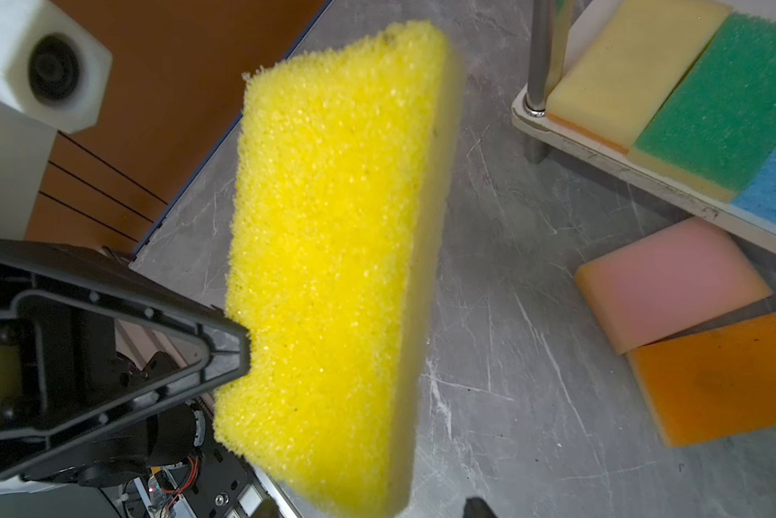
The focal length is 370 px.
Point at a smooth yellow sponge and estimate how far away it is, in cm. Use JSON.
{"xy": [613, 91], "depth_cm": 27.3}
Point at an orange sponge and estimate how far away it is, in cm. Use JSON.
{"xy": [756, 374], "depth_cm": 25.7}
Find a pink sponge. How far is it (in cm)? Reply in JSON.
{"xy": [679, 277], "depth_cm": 27.9}
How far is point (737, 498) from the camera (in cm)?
25.9
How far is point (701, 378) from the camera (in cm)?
26.6
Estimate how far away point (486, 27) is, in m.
0.434
